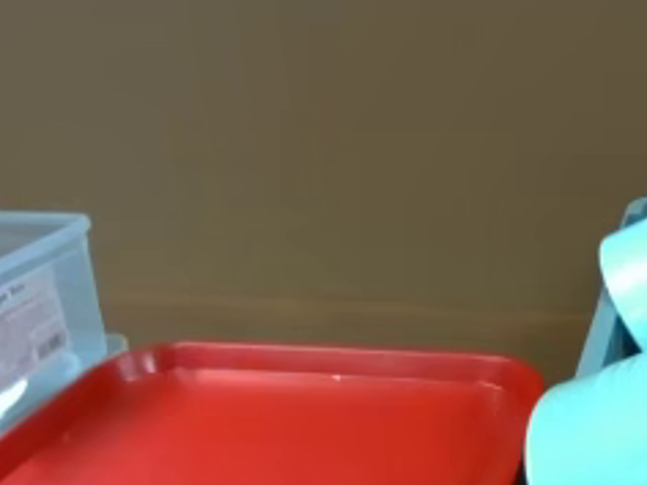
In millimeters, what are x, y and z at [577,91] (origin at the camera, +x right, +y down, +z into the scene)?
(166, -99, 574)

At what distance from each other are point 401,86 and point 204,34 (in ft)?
0.499

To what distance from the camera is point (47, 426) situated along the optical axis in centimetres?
55.9

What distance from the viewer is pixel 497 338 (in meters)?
0.601

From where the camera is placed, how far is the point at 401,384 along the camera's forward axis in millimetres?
552

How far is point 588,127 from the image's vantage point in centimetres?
57.9

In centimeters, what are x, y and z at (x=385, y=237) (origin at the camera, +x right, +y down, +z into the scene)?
(4.8, -0.4, 67.3)

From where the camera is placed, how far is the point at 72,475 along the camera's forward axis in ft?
1.679

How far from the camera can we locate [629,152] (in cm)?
57.0

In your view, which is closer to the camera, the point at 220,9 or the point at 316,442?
the point at 316,442

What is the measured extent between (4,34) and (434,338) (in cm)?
41.1

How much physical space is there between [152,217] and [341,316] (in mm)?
184

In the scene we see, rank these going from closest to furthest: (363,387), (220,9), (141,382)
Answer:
(363,387)
(141,382)
(220,9)

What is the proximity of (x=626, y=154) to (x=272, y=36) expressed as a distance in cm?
26.1

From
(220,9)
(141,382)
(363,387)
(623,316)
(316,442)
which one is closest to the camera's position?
(623,316)

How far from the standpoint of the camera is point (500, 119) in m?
0.604

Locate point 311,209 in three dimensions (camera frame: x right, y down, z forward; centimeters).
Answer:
(-0.6, -2.4, 69.3)

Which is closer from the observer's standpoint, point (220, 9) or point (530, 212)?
point (530, 212)

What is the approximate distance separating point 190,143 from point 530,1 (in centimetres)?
28.5

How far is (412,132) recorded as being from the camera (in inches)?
25.03

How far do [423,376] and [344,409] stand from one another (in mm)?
55

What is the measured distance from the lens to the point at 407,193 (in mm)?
653
